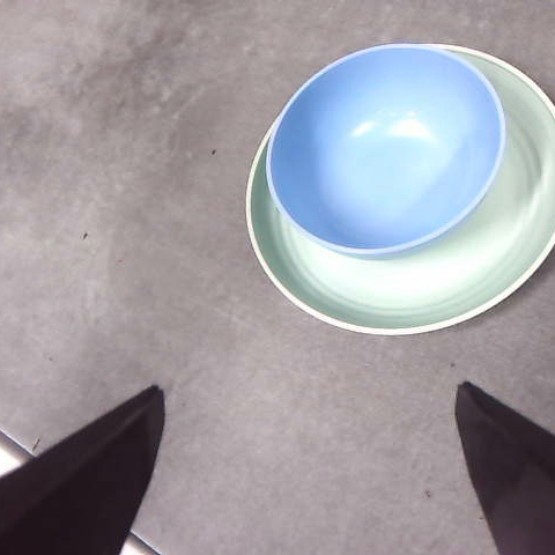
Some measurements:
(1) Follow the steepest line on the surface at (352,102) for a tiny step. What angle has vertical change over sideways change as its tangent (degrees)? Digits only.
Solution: 74
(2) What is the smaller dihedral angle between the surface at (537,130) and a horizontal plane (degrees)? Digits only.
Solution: 51
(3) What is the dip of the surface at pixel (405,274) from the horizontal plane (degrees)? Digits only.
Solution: 2
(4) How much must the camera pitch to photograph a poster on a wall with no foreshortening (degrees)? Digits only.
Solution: 62
